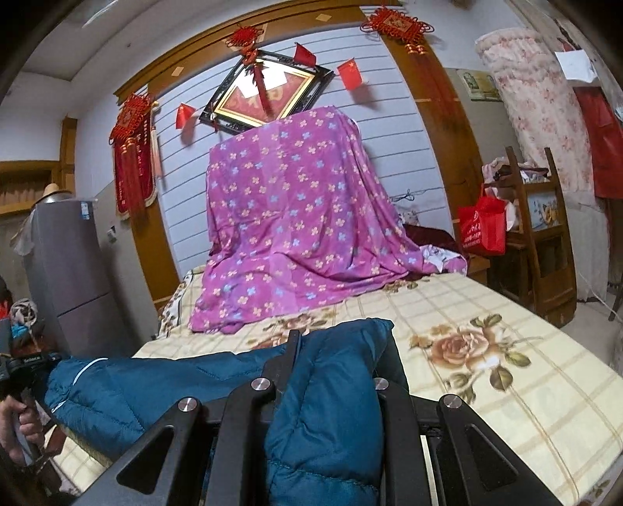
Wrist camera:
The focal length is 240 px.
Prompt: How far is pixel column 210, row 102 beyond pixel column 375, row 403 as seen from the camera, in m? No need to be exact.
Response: 1.11 m

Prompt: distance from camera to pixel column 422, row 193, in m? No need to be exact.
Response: 1.23 m

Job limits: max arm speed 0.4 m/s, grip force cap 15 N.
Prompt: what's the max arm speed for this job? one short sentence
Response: The max arm speed is 0.4 m/s.

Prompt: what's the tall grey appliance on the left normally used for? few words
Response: keeping food cold

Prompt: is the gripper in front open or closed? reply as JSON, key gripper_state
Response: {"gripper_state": "open"}

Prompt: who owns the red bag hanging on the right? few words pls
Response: can't tell from the photo

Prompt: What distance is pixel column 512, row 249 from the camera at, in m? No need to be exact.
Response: 0.87 m

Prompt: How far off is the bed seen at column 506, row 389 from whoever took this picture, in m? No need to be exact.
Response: 0.26 m

